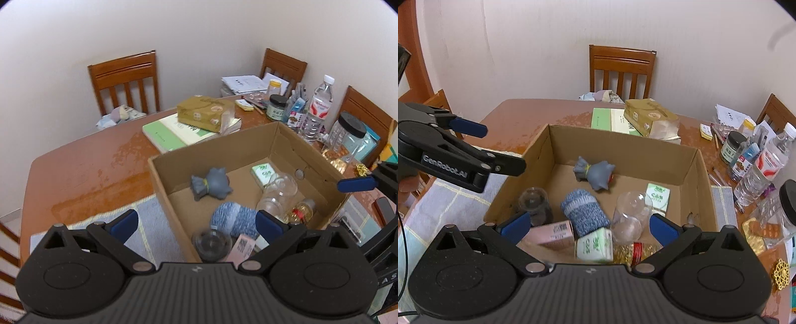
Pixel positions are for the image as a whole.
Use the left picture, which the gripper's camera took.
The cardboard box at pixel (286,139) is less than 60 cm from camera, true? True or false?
True
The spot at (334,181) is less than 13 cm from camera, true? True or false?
False
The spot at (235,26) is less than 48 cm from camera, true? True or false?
False
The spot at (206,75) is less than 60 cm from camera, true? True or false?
False
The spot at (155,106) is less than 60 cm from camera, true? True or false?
False
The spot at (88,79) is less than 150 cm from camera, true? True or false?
True
